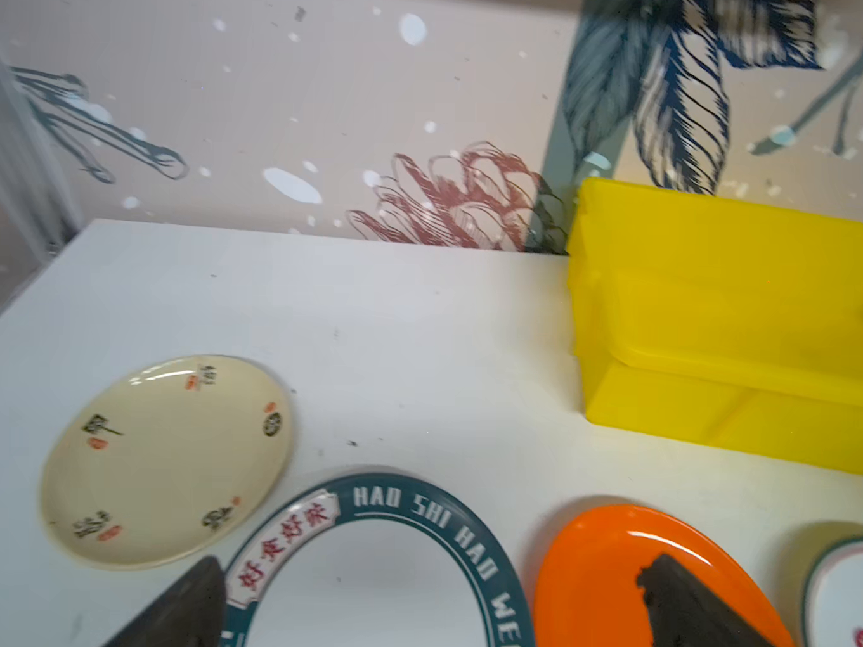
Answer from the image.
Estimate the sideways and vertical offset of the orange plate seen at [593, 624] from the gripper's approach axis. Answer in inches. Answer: The gripper should go 3.8 in right and 6.9 in down.
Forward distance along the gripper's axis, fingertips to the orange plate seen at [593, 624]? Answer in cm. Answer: 9.2 cm.
